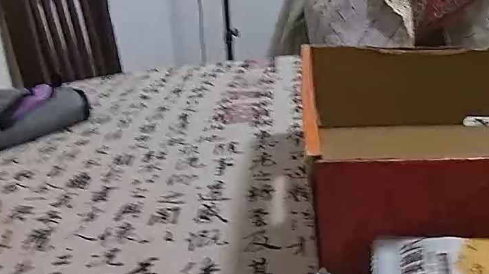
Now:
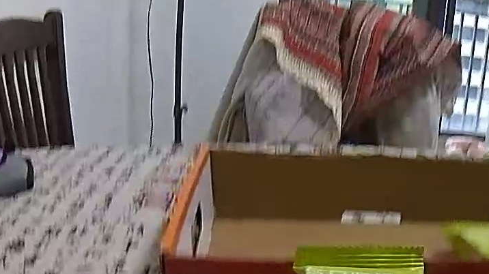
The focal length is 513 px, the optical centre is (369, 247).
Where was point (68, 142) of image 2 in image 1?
[118, 72]
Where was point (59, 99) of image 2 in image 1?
[103, 30]
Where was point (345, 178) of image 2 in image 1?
[469, 75]
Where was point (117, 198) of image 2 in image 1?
[194, 117]
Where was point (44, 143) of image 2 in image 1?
[91, 75]
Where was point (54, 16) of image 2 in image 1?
out of view
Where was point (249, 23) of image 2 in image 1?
out of view
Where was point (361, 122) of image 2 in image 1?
[431, 31]
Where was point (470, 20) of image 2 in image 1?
out of view
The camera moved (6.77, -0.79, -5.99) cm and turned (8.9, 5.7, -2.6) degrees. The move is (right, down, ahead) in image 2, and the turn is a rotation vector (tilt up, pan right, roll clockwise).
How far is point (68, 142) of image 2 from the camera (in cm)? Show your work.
Match in image 1: (118, 72)
Lens distortion: too large to triangulate
Estimated depth ~ 104.8 cm
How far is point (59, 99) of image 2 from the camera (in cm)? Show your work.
Match in image 1: (103, 30)
Lens distortion: too large to triangulate
Estimated depth ~ 100.3 cm
